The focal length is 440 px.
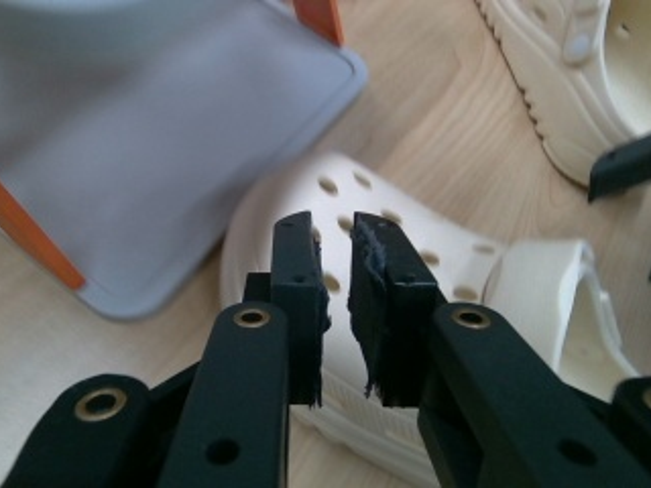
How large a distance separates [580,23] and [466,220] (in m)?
0.166

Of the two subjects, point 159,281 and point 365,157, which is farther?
point 365,157

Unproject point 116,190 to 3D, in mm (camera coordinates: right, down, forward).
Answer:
(-109, -28, 223)

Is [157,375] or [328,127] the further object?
[328,127]

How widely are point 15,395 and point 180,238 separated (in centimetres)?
10.0

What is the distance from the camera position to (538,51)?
13.93 inches

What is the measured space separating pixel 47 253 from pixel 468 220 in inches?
9.57

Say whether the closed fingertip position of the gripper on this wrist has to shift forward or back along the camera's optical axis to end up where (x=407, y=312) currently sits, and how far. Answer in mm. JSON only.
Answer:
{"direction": "back", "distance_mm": 33}

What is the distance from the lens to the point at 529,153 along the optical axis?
0.345 meters

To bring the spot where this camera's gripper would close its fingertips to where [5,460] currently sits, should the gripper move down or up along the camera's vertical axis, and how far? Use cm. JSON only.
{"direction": "down", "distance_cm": 8.6}

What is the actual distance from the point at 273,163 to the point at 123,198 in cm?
8.7

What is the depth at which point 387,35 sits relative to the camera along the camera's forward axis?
0.357 m

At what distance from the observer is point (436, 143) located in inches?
12.59

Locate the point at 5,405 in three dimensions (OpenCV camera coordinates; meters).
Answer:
(-0.135, 0.068, 0.175)

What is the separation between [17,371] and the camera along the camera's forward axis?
181mm

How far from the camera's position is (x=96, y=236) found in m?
0.209

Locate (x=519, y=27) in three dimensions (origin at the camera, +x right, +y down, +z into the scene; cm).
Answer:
(15.6, -17.5, 36.8)

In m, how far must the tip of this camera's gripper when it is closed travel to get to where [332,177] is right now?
0.088

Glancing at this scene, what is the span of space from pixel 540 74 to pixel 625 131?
8.1cm

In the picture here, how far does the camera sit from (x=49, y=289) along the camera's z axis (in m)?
0.199

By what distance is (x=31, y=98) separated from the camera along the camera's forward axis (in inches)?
9.02

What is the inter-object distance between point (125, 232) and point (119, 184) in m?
0.029

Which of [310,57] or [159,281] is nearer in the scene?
[159,281]

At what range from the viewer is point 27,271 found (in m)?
0.199

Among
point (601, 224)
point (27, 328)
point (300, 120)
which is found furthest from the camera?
point (601, 224)

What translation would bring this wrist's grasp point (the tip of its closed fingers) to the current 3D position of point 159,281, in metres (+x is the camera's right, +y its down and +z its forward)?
(-0.081, 0.016, 0.096)

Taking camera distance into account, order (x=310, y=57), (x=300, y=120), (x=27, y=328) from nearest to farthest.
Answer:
(x=27, y=328) < (x=300, y=120) < (x=310, y=57)
